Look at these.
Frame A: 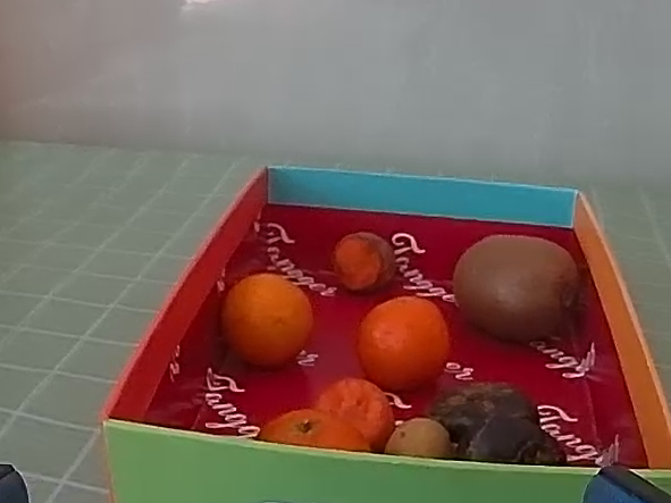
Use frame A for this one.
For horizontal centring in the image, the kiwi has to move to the left.
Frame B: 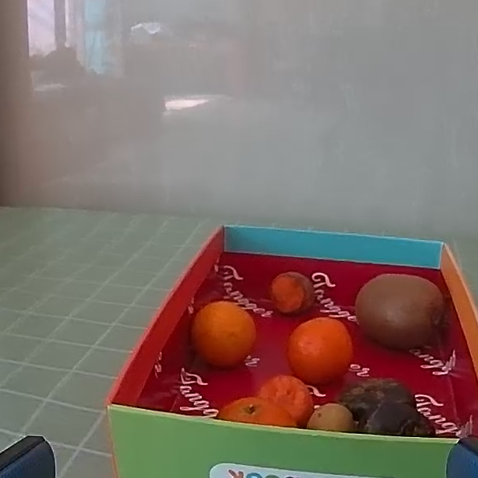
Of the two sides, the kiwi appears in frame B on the right.
